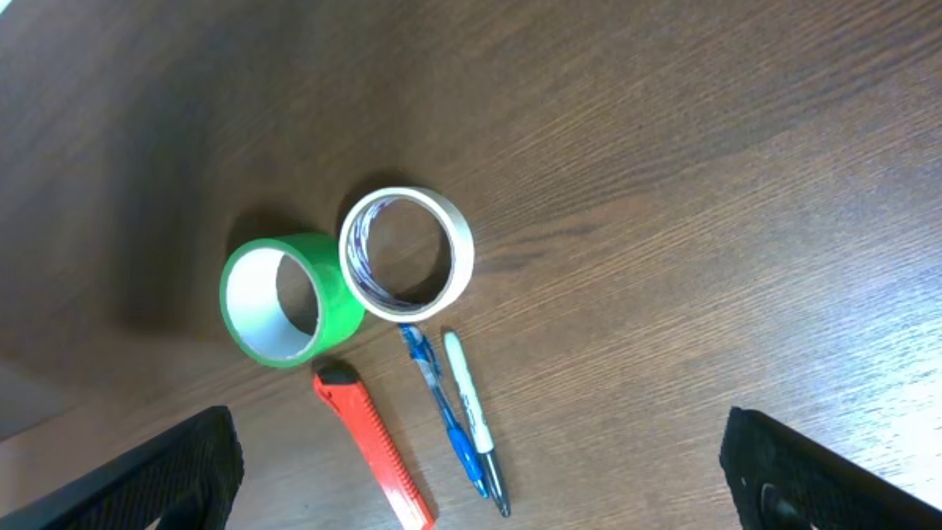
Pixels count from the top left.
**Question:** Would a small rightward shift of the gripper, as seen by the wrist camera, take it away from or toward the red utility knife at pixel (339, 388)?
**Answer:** Away from.

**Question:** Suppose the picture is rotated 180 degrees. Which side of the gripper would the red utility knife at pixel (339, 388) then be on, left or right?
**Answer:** Right.

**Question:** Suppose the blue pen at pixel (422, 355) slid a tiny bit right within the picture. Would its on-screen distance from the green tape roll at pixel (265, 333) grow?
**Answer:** Yes.

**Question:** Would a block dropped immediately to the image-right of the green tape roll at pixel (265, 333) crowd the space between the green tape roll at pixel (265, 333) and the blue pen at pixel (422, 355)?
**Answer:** Yes.

